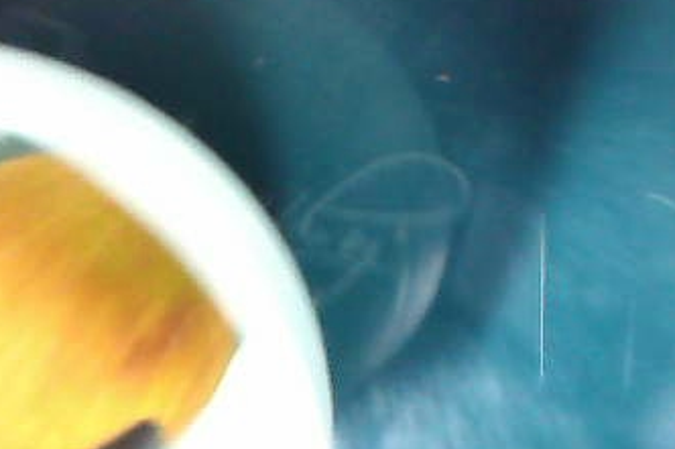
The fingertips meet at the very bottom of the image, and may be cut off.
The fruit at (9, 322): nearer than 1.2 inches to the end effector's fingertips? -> nope
